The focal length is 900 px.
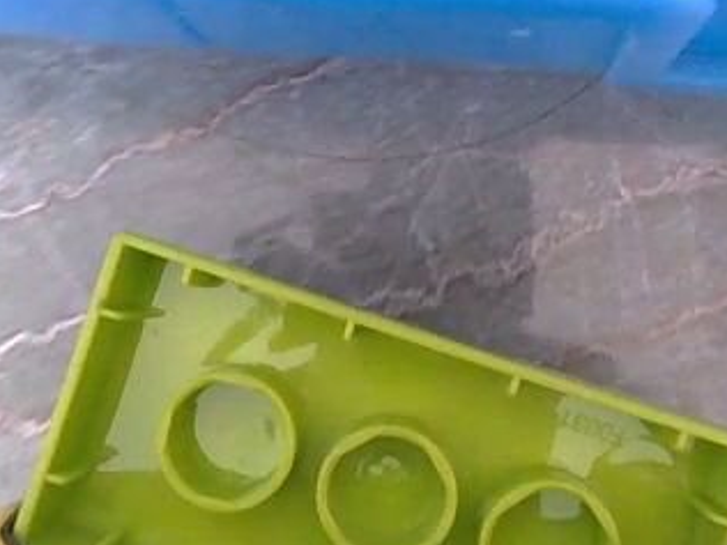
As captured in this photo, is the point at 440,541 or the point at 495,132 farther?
the point at 495,132

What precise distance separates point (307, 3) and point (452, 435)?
46 mm

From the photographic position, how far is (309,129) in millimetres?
116

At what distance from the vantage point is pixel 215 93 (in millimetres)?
117

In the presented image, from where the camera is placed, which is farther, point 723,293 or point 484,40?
point 723,293

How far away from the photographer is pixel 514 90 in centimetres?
11.5

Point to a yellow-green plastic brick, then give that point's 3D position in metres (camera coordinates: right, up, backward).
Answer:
(383, 497), at (0.002, -0.022, -0.091)

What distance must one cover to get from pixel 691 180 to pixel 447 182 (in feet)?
0.10

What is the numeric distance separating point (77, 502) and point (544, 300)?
60mm

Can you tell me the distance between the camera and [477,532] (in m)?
0.09

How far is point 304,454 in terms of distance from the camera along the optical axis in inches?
3.63

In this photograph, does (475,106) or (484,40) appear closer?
(484,40)

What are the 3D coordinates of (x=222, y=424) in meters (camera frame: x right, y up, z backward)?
(-0.014, -0.015, -0.093)

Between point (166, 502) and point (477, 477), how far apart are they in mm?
32

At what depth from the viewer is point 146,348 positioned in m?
0.09

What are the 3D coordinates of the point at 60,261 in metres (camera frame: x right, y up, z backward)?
(-0.040, 0.002, -0.119)

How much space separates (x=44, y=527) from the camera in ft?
0.29

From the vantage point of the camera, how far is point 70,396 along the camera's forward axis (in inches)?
3.45
